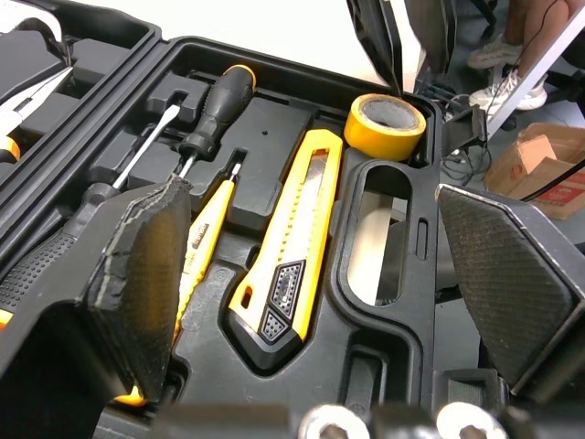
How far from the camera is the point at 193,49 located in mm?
248

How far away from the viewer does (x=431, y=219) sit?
17.9 cm

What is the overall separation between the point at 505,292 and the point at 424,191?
4.87 inches

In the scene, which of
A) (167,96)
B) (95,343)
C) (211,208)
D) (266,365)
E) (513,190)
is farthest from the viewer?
(513,190)

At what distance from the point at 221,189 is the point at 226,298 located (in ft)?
0.201

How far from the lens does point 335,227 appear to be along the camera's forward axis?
18.3 cm

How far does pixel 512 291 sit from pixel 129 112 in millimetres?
209

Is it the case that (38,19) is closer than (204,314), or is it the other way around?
(204,314)

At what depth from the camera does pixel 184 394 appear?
5.18 inches

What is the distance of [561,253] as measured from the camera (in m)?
0.062

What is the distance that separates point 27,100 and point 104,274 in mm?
213

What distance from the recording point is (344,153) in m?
0.217

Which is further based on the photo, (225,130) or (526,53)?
(526,53)

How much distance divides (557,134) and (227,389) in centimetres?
127.4

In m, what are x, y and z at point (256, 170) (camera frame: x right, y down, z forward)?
(-0.019, -0.025, 0.197)

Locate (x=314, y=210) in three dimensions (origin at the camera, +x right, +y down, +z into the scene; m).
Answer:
(0.012, -0.003, 0.186)

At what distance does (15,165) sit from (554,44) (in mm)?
1377

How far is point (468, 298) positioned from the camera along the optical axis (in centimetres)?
8.6

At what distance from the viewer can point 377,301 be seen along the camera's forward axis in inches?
6.92

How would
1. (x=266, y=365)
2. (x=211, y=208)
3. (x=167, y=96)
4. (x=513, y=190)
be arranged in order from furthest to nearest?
1. (x=513, y=190)
2. (x=167, y=96)
3. (x=211, y=208)
4. (x=266, y=365)

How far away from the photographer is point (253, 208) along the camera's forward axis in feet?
0.596

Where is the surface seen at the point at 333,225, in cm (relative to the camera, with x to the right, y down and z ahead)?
(2.1, 0.4, 18.4)
